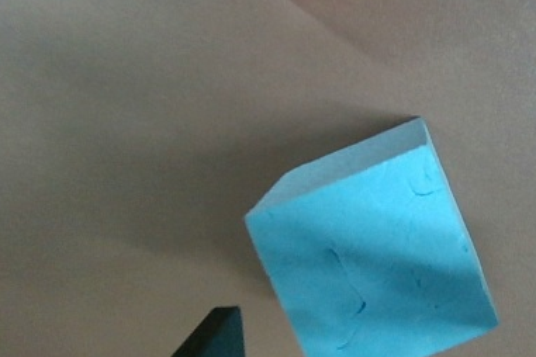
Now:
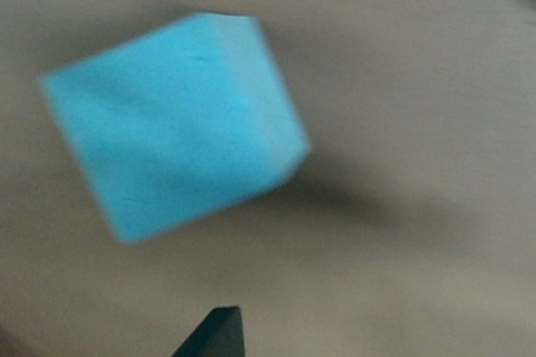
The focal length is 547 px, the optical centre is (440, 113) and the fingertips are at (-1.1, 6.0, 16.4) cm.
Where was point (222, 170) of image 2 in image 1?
[444, 316]
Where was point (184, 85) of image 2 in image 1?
[403, 223]
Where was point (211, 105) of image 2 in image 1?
[431, 246]
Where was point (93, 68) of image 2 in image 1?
[304, 204]
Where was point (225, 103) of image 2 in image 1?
[445, 243]
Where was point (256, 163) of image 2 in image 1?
[481, 308]
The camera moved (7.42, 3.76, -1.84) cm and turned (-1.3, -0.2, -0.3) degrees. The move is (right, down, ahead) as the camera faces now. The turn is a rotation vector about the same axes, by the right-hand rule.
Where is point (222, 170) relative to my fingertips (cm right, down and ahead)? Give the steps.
In image 1: (444, 316)
Lens distortion: small
With the camera's turn undone = (444, 316) rotated by (1.3, 0.2, 0.3) degrees = (445, 302)
Disparity in x = 445 − 222 = 223 px
Pixels from centre = 445 − 440 = 5 px
Depth = (focal length × move right − pixels from centre × move ahead) ÷ disparity = (547 × 7.42 − 5 × (-1.84)) ÷ 223 = (4058.74 − (-9.2)) ÷ 223 = 4067.94 ÷ 223 = 18.2 cm
Right of the camera = (x − centre x) × depth ÷ focal length = (222 − 440) × 18.2 ÷ 547 = -7.3 cm
Down from the camera = (y − centre y) × depth ÷ focal length = (170 − 113) × 18.2 ÷ 547 = 1.9 cm
From the fingertips = (right, down, depth) − fingertips = (-7.3, 1.9, 18.2) − (-1.1, 6.0, 16.4) = (-6.2, -4.1, 1.8) cm
Between the fingers? no
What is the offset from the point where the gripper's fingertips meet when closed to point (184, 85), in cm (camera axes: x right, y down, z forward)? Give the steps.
In image 1: (403, 223)
Lens distortion: small
With the camera's turn undone = (403, 223) rotated by (1.3, 0.2, 0.3) degrees = (405, 210)
Disparity in x = 405 − 184 = 221 px
Pixels from centre = 405 − 440 = -35 px
Depth = (focal length × move right − pixels from centre × move ahead) ÷ disparity = (547 × 7.42 − (-35) × (-1.84)) ÷ 221 = (4058.74 − 64.4) ÷ 221 = 3994.34 ÷ 221 = 18.1 cm
Right of the camera = (x − centre x) × depth ÷ focal length = (184 − 440) × 18.1 ÷ 547 = -8.5 cm
Down from the camera = (y − centre y) × depth ÷ focal length = (85 − 113) × 18.1 ÷ 547 = -0.9 cm
From the fingertips = (right, down, depth) − fingertips = (-8.5, -0.9, 18.1) − (-1.1, 6.0, 16.4) = (-7.4, -6.9, 1.7) cm
Between the fingers? no
